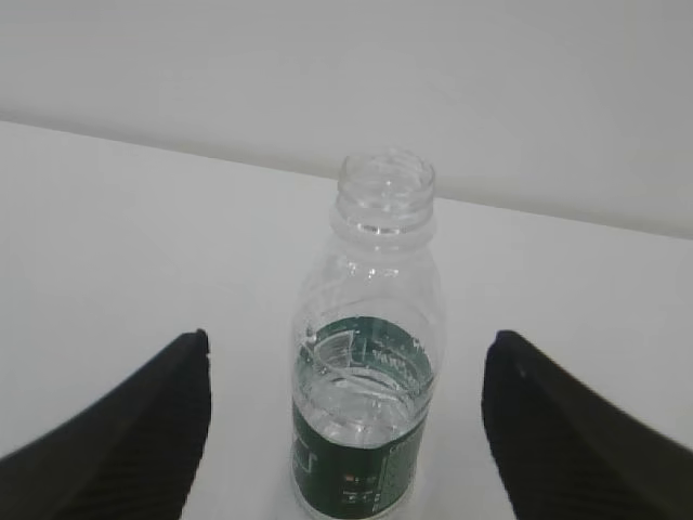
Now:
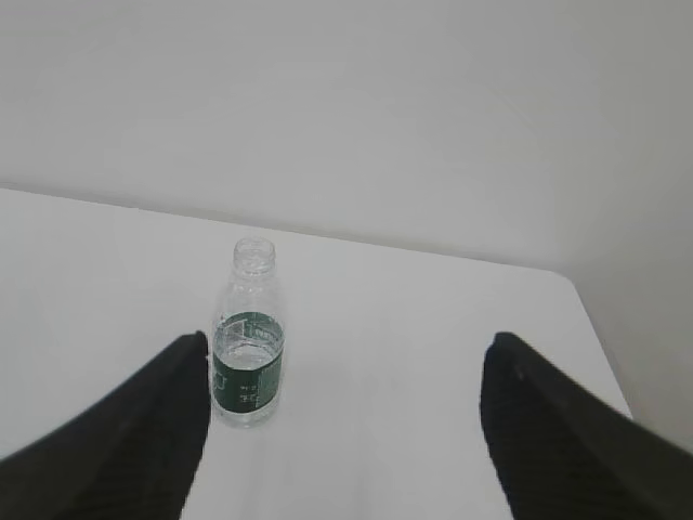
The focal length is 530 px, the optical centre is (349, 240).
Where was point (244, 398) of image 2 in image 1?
[350, 496]
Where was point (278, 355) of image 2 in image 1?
[422, 420]
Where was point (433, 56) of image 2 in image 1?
out of view
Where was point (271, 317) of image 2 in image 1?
[414, 340]
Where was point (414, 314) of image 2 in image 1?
[638, 337]
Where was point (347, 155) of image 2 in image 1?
[515, 76]
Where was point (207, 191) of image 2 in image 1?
[302, 142]
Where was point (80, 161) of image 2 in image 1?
[139, 102]
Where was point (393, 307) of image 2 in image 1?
[598, 321]
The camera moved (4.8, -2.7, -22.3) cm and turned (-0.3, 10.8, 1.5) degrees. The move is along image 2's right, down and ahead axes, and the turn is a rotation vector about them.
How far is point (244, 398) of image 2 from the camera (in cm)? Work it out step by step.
Match in image 1: (350, 496)
Lens distortion: small
Without the rotation = (350, 496) rotated by (0.3, -10.8, -1.5) degrees = (256, 498)
Disparity in y = 498 - 398 = 100 px
Pixels from centre = 498 - 240 = 258 px
Depth = (focal length × move down - pixels from centre × move ahead) / disparity = (530 × (-2.7) - 258 × (-22.3)) / 100 = (-1431 - (-5753.4)) / 100 = 4322.4 / 100 = 43.2 cm
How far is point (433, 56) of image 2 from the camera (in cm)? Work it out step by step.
Match in image 1: out of view, so can't triangulate
Depth ≈ 57.3 cm
